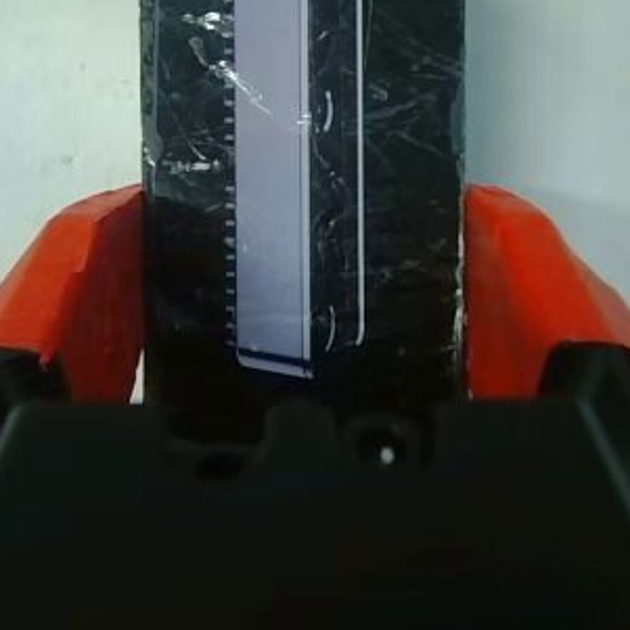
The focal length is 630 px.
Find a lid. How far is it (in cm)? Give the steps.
Position in the image: (300, 51)
Edge pixels: (143, 90), (461, 86)
Size in the image = √((461 - 143)² + (90 - 86)²) = 318 px
Actual size ≈ 5.7 cm
Distance = focal length · actual size / size in the image = 630 · 5.7 / 318 = 11.3 cm
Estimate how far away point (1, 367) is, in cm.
7.8
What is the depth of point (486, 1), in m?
0.14
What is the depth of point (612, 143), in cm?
13.4
